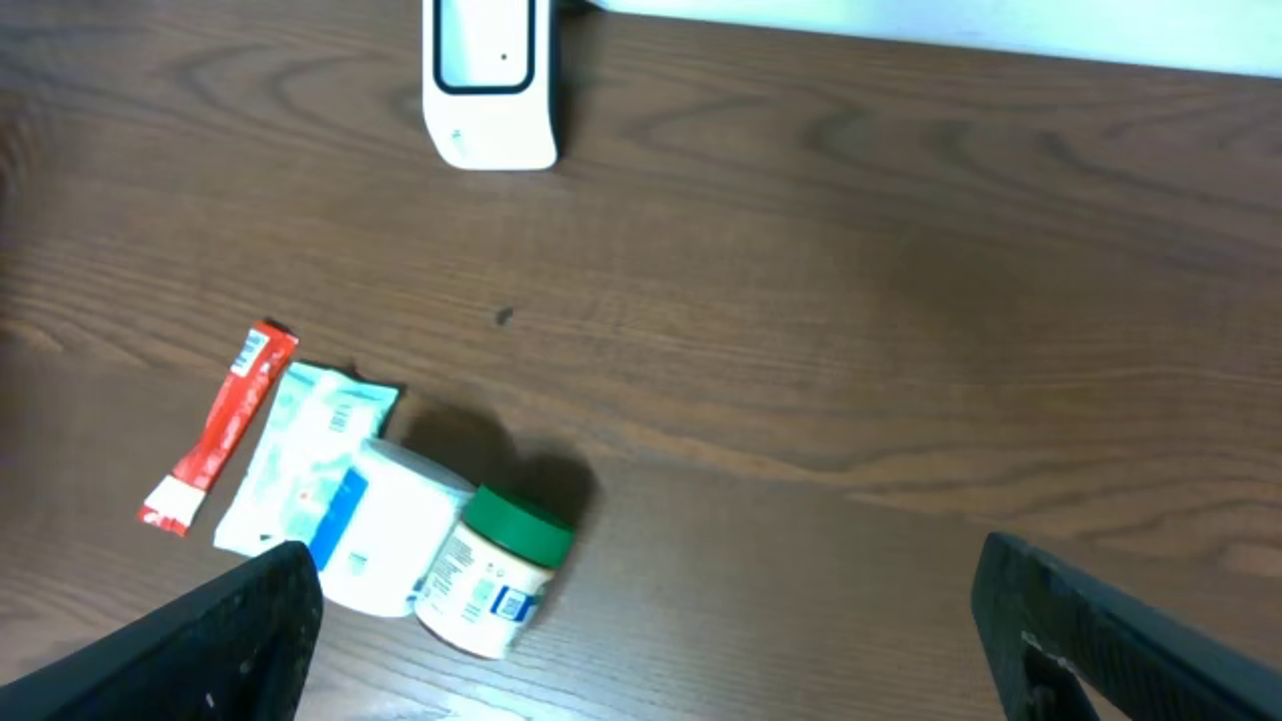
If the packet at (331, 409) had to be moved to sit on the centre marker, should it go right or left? right
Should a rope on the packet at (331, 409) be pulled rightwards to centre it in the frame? yes
